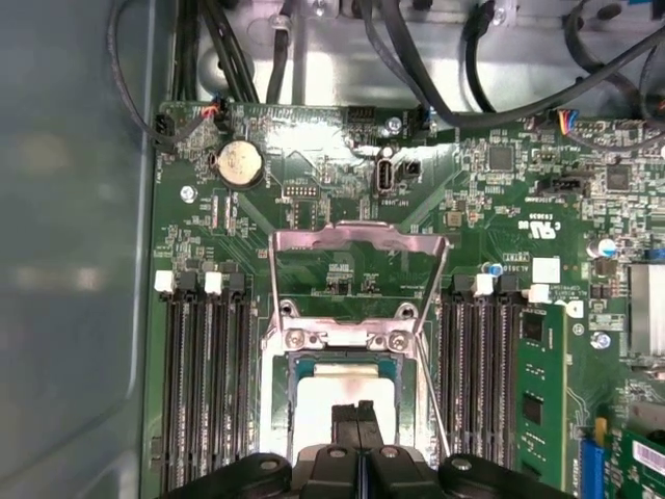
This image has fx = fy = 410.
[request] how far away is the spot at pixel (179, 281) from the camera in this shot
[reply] 177 millimeters
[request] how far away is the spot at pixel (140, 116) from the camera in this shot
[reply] 179 millimeters
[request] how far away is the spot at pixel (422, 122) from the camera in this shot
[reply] 179 millimeters
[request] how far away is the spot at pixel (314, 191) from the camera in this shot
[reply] 192 millimeters
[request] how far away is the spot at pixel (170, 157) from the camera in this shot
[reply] 190 millimeters
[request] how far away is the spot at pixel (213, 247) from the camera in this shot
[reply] 189 millimeters
